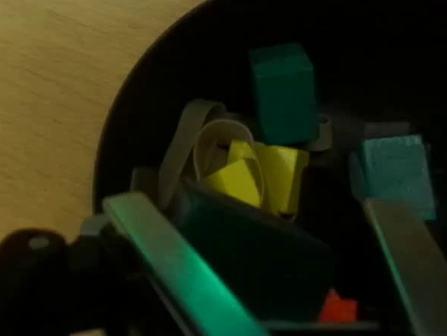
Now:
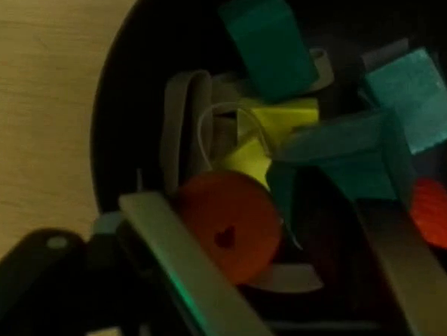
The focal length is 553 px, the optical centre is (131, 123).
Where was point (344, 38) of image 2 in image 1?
[351, 113]
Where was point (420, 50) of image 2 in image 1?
[417, 137]
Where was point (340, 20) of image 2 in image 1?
[351, 96]
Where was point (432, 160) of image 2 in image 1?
hidden
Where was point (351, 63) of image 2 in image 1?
[351, 137]
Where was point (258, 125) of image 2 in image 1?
[255, 161]
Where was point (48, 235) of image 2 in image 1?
on the gripper
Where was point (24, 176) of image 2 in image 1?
[26, 153]
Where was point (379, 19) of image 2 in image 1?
[386, 105]
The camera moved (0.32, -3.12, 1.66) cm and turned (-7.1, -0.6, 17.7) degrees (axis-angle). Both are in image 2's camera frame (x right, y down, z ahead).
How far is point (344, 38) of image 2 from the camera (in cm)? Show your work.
In image 1: (351, 113)
Lens distortion: small
Without the rotation = (351, 113) rotated by (7.1, 0.6, -17.7) degrees = (337, -24)
Parallax in y = -24 − 38 = -62 px
Pixels from centre = -24 − 123 = -147 px
Depth = (focal length × move down − pixels from centre × move ahead) / parallax = (553 × (-3.12) − (-147) × 1.66) / (-62) = (-1725.36 − (-244.02)) / (-62) = -1481.34 / (-62) = 23.9 cm
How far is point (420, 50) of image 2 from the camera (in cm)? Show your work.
In image 1: (417, 137)
Lens distortion: small
Without the rotation = (417, 137) rotated by (7.1, 0.6, -17.7) degrees = (408, -21)
Parallax in y = -21 − 50 = -71 px
Pixels from centre = -21 − 123 = -144 px
Depth = (focal length × move down − pixels from centre × move ahead) / parallax = (553 × (-3.12) − (-144) × 1.66) / (-71) = (-1725.36 − (-239.04)) / (-71) = -1486.32 / (-71) = 20.9 cm
